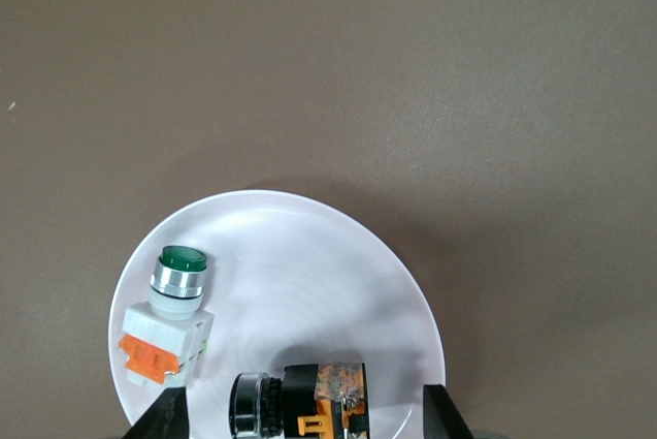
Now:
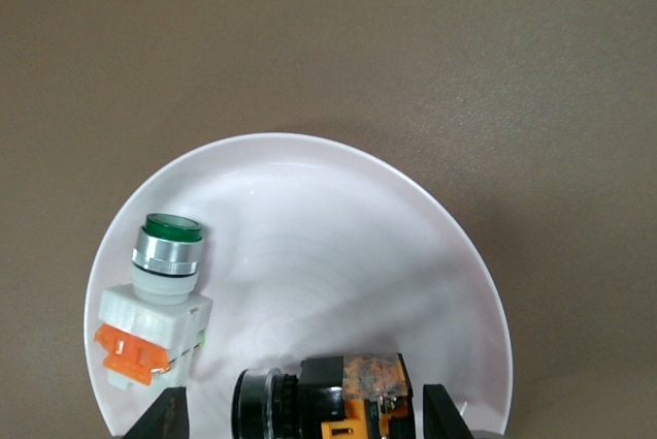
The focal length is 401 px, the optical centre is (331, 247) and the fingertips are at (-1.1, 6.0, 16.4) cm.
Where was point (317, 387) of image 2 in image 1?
[296, 389]
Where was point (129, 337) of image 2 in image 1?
[147, 345]
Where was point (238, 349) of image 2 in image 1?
[234, 355]
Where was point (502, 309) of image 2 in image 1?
[438, 333]
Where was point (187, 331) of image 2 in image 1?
[193, 341]
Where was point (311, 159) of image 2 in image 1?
[296, 209]
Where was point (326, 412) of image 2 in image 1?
[302, 409]
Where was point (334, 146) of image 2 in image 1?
[312, 202]
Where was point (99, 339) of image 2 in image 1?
[122, 346]
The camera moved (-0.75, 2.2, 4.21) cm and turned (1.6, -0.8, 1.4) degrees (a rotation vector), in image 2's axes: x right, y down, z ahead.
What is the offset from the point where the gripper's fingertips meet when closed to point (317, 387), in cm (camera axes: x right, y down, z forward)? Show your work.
Same point in image 1: (296, 389)
Lens distortion: small
Without the rotation = (296, 389) rotated by (-1.6, 0.8, -1.4) degrees = (305, 402)
Shift in y = 402 - 387 = 15 px
Pixels from centre = 402 - 247 = 155 px
Depth = (focal length * move down - pixels from centre * move ahead) / shift = (401 * 2.2 - 155 * 4.21) / 15 = (882.2 - 652.55) / 15 = 229.65 / 15 = 15.3 cm
Right of the camera = (x - centre x) * depth / focal length = (317 - 331) * 15.3 / 401 = -0.5 cm
Down from the camera = (y - centre y) * depth / focal length = (387 - 247) * 15.3 / 401 = 5.3 cm
Offset = (right, down, depth) - fingertips = (-0.5, 5.3, 15.3) - (-1.1, 6.0, 16.4) = (0.6, -0.7, -1.1) cm
Between the fingers? yes
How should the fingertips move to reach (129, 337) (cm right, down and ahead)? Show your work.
Same point in image 1: (147, 345)
Lens distortion: small
Without the rotation = (147, 345) rotated by (-1.6, 0.8, -1.4) degrees = (155, 361)
Shift in x = 155 - 129 = 26 px
Pixels from centre = 155 - 331 = -176 px
Depth = (focal length * move right - pixels from centre * move ahead) / shift = (401 * (-0.75) - (-176) * 4.21) / 26 = (-300.75 - (-740.96)) / 26 = 440.21 / 26 = 16.9 cm
Right of the camera = (x - centre x) * depth / focal length = (129 - 331) * 16.9 / 401 = -8.5 cm
Down from the camera = (y - centre y) * depth / focal length = (337 - 247) * 16.9 / 401 = 3.8 cm
Offset = (right, down, depth) - fingertips = (-8.5, 3.8, 16.9) - (-1.1, 6.0, 16.4) = (-7.4, -2.2, 0.5) cm
Between the fingers? no
